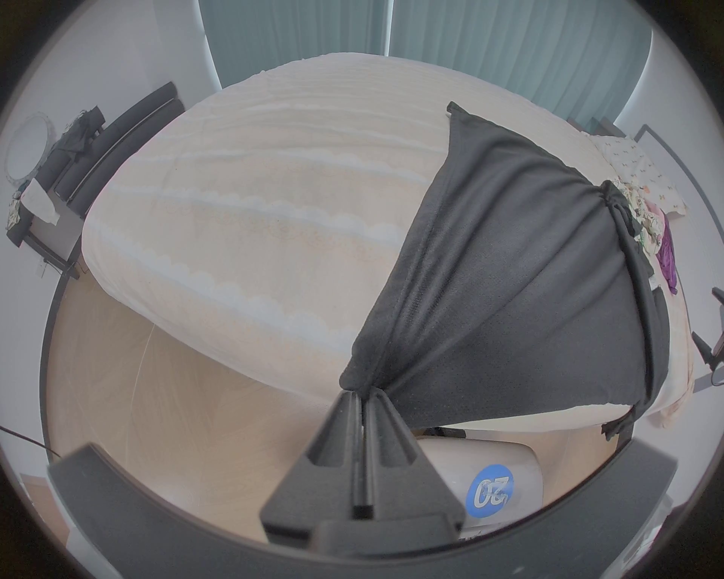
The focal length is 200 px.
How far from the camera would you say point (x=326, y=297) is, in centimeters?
Approximately 11.5 centimeters.

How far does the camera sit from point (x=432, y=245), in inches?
Around 4.9 inches.

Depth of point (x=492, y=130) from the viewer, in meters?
About 0.222 meters.

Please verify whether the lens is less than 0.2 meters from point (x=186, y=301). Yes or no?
yes

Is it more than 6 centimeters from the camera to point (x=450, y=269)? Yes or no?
yes

